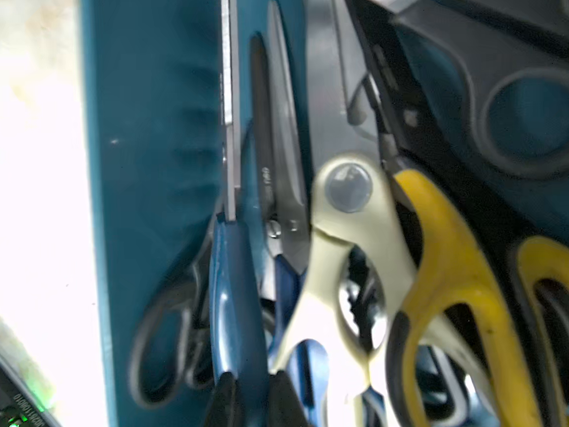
what is distance of the spot at pixel (20, 215) to the camera
(in inches)
Answer:
About 9in
what is distance of the spot at pixel (246, 424) to the camera
(in inches)
Answer:
About 3in
what is distance of the spot at pixel (397, 85) to the camera
(in inches)
Answer:
About 4in
what is distance of the spot at pixel (323, 395) to the camera
(in inches)
Answer:
About 5in
what is distance of the spot at pixel (313, 87) to the camera
(in inches)
Answer:
About 5in
what is distance of the spot at pixel (14, 283) to the camera
(in inches)
Answer:
About 10in
So how far is the spot at pixel (38, 99) from the spot at pixel (246, 424), in inches?
Answer:
About 9in
